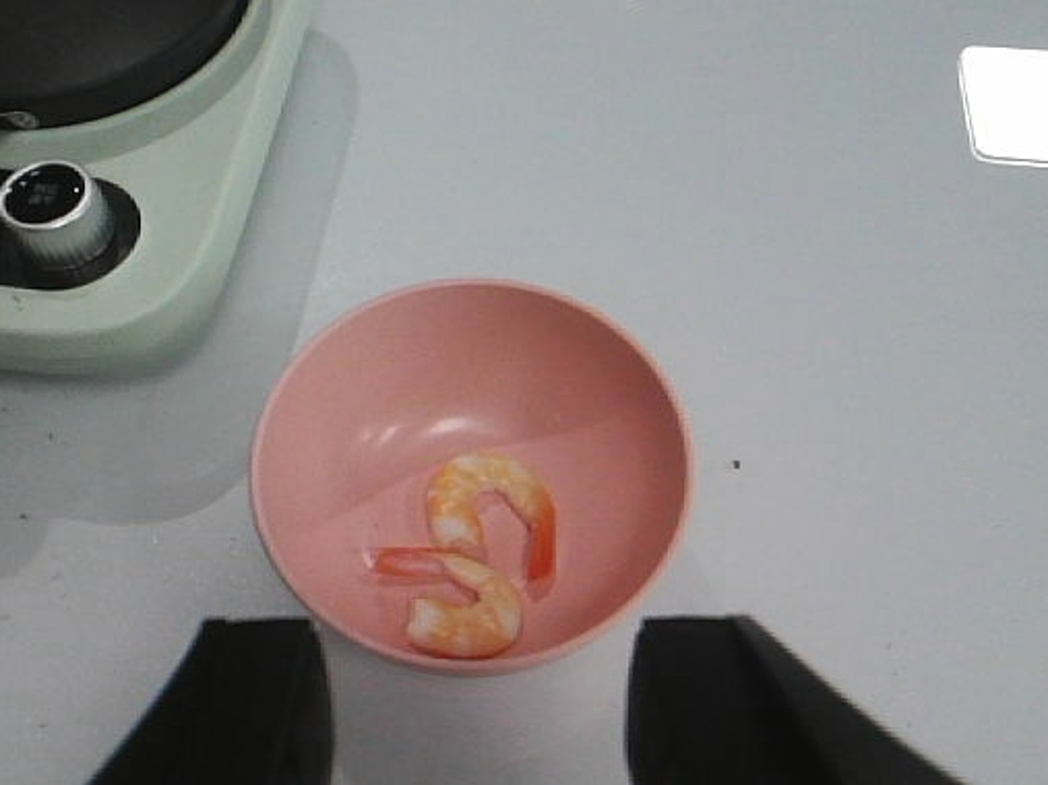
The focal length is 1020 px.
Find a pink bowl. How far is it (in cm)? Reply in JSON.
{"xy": [453, 366], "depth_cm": 35.7}
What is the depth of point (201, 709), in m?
0.096
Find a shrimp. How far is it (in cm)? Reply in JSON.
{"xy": [482, 629], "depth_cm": 31.9}
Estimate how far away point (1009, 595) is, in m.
0.344
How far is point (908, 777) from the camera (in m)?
0.082
